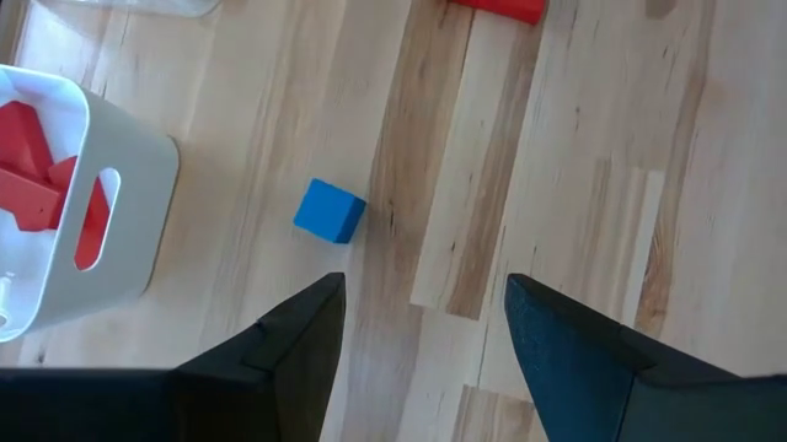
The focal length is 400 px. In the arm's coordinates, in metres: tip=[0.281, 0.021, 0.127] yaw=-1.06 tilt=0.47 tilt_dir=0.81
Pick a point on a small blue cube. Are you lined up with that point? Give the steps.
Small blue cube: at (328, 214)
Where the gripper would land: (446, 277)
Error right in the picture ≈ -0.068 m
Error up in the picture ≈ 0.037 m
Picture right, in the arm's axes = (cos(yaw), sin(yaw)) = (cos(-1.06), sin(-1.06)) = (0.489, -0.872)
Picture up, in the arm's axes = (-sin(yaw), cos(yaw)) = (0.872, 0.489)
Move = error right · picture right + error up · picture up = -0.068 · (0.489, -0.872) + 0.037 · (0.872, 0.489) = (-0.001, 0.077) m
Goal = tip + move = (0.281, 0.021) + (-0.001, 0.077) = (0.280, 0.098) m
Distance to move = √((-0.001)² + 0.077²) = 0.077 m
Lined up (within 0.02 m)? 0.077 ≥ 0.02, so no
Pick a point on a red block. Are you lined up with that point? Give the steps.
Red block: at (31, 198)
Where the gripper would land: (446, 277)
Error right in the picture ≈ -0.267 m
Error up in the picture ≈ 0.050 m
Picture right, in the arm's axes = (cos(yaw), sin(yaw)) = (cos(-1.06), sin(-1.06)) = (0.489, -0.872)
Picture up, in the arm's axes = (-sin(yaw), cos(yaw)) = (0.872, 0.489)
Move = error right · picture right + error up · picture up = -0.267 · (0.489, -0.872) + 0.050 · (0.872, 0.489) = (-0.087, 0.257) m
Goal = tip + move = (0.281, 0.021) + (-0.087, 0.257) = (0.194, 0.278) m
Distance to move = √((-0.087)² + 0.257²) = 0.271 m
Lined up (within 0.02 m)? 0.271 ≥ 0.02, so no
